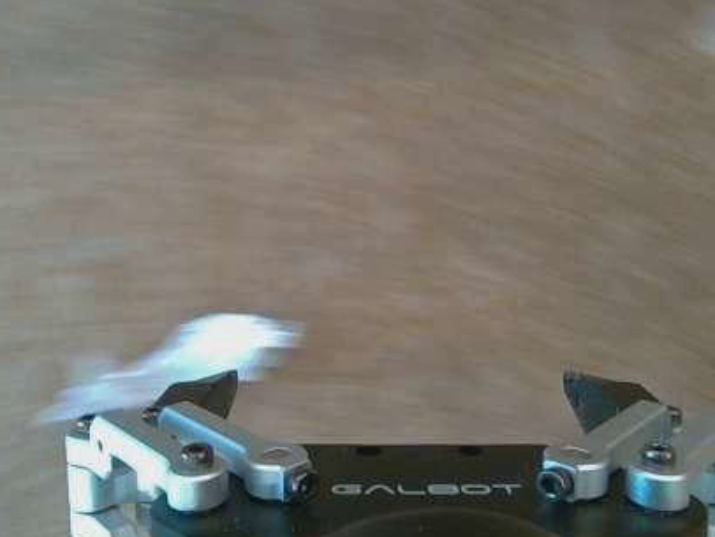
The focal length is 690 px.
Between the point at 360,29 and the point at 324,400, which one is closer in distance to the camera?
the point at 324,400

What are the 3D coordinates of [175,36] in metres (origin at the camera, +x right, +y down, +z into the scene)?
(-0.100, -0.127, 0.371)

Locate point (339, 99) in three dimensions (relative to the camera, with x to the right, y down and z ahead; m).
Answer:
(-0.009, -0.086, 0.347)

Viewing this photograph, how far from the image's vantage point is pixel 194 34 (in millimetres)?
370

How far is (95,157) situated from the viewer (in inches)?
13.94

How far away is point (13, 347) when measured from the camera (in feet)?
1.074

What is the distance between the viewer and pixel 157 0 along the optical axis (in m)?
0.379

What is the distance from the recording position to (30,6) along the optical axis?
384 mm

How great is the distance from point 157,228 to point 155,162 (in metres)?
0.036

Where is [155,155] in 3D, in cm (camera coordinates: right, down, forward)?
(-10.3, -5.8, 35.1)

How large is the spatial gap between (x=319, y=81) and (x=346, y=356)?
14.3 centimetres

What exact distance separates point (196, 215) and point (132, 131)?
0.204 ft

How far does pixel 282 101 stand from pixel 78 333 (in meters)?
0.151

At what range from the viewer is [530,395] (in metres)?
0.294

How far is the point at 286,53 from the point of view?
0.360m

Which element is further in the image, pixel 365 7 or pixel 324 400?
pixel 365 7

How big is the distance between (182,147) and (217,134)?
19 mm

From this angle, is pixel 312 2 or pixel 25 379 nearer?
pixel 25 379

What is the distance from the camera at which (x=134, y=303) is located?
0.329m

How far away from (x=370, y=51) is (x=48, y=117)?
0.571 ft

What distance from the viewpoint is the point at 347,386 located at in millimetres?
305
